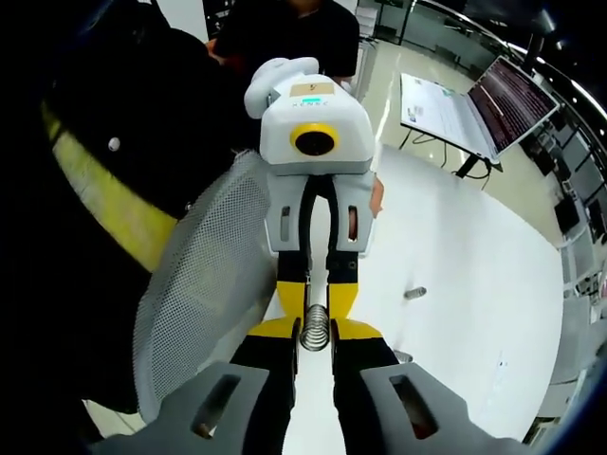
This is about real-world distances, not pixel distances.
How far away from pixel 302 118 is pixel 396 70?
4180 millimetres

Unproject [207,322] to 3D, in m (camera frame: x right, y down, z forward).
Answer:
(-0.155, 0.136, 0.244)

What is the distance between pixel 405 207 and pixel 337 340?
0.389 metres

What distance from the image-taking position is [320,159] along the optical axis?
0.423 feet

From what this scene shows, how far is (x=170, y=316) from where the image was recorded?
193mm

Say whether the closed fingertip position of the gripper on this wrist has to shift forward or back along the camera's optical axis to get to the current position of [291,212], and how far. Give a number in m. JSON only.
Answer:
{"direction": "forward", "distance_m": 0.023}

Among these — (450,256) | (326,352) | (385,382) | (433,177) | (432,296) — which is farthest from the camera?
(433,177)

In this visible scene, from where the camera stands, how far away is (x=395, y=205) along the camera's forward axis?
0.404 meters

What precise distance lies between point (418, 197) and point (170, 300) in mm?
509

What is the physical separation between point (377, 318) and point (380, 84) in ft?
10.153

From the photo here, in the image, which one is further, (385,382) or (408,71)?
(408,71)

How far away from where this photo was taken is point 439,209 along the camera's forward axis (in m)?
0.406

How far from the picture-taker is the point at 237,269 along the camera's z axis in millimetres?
287

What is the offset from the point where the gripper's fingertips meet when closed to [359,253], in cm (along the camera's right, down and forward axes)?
(3.0, -4.5, 1.3)

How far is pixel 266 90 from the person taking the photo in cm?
10.4

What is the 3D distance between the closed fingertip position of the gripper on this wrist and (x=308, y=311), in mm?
13

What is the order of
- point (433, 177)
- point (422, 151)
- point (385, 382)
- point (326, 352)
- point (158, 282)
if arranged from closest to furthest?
point (385, 382) < point (158, 282) < point (326, 352) < point (433, 177) < point (422, 151)

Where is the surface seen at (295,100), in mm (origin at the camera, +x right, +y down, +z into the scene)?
(-9, -72, 95)

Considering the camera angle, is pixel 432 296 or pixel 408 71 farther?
pixel 408 71

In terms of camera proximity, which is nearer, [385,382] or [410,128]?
[385,382]

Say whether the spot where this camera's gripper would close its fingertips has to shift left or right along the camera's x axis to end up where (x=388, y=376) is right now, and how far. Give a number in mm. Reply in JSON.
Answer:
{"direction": "right", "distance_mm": 21}

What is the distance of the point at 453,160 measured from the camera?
1.621m

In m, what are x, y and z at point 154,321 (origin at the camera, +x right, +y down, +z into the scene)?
(-0.196, 0.114, 0.171)

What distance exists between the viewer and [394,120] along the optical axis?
1805 mm

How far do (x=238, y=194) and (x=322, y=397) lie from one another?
35.0 cm

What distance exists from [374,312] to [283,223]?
0.255 meters

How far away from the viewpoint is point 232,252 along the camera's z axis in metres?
0.276
